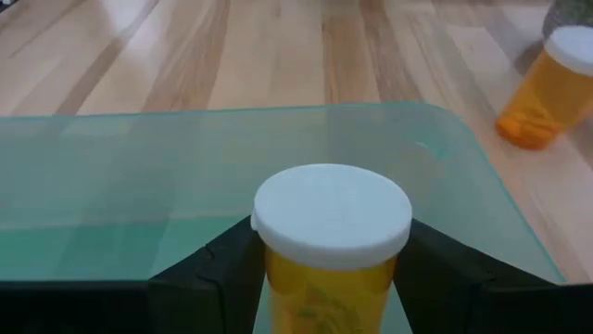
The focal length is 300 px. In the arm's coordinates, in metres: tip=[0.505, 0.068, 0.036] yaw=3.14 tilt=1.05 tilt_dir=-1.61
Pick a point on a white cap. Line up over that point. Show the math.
White cap: at (332, 212)
Spot straight below the gripper: (327, 220)
Offset right in the image ~ -0.003 m
Offset up in the image ~ -0.014 m (measured parallel to the ground, though from here the point appears above the landing spot)
Image right, in the arm's axes = (cos(yaw), sin(yaw)) = (cos(3.14), sin(3.14)) = (-1.000, 0.002)
Image up, in the arm's axes = (-sin(yaw), cos(yaw)) = (-0.002, -1.000)
Move = offset right * image right + offset up * image up = -0.003 * (-1.000, 0.002) + (-0.014) * (-0.002, -1.000) = (0.003, 0.014) m
Goal = tip + move = (0.505, 0.068) + (0.003, 0.014) = (0.508, 0.082) m
Length of the move = sqrt(0.003**2 + 0.014**2) = 0.014 m
Already lined up (within 0.02 m)? 0.014 < 0.02, so yes
